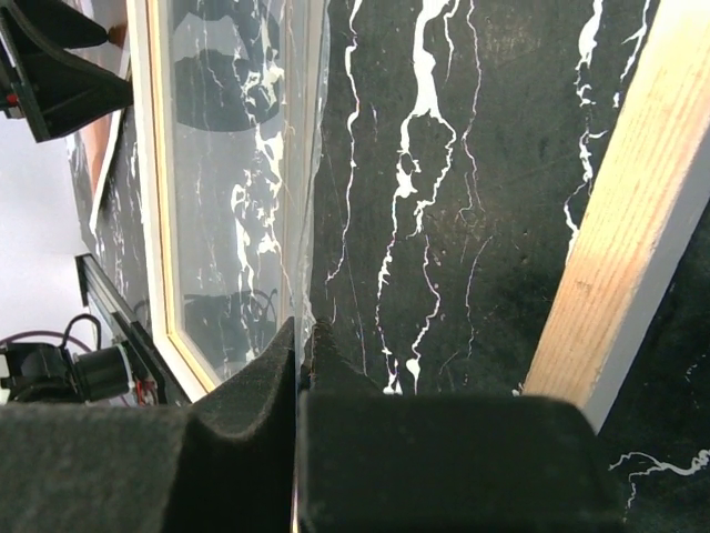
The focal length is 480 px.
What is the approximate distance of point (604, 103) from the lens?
4.57 inches

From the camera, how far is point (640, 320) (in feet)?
0.359

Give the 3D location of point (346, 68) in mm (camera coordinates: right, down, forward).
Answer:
(-3, -75, 183)

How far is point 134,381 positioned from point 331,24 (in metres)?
0.513

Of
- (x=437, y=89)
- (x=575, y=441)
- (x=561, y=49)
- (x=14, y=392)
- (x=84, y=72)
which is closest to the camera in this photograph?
(x=575, y=441)

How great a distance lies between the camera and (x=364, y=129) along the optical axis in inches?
7.16

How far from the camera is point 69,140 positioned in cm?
64.0

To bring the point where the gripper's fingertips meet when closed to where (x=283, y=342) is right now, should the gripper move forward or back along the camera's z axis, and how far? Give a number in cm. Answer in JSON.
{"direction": "back", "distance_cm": 3.3}

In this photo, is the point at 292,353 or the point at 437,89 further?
the point at 437,89

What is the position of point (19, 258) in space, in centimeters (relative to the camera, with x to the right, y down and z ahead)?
(-53.4, -1.3, 73.1)

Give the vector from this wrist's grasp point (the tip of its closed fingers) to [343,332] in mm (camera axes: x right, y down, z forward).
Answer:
(10, 11, 69)

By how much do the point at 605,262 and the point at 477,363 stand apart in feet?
0.222

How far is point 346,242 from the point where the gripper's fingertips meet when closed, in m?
0.063

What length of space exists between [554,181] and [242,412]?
10.0 cm

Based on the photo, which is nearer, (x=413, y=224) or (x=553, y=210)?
(x=553, y=210)

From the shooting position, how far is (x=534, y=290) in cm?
14.0

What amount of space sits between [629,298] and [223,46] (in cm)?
23.5

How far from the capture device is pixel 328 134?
0.653ft

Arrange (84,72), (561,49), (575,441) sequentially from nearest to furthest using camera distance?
(575,441), (561,49), (84,72)

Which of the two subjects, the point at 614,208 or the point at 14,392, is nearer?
the point at 614,208

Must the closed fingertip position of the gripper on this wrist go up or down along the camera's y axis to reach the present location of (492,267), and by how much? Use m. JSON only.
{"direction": "up", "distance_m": 0.019}

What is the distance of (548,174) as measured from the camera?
130 mm

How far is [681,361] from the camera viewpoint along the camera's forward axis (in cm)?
11.4

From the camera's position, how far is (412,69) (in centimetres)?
15.8

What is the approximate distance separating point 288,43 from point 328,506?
0.212 metres

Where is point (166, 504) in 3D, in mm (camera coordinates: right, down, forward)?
(-12, 15, 30)

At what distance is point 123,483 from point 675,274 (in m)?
0.120
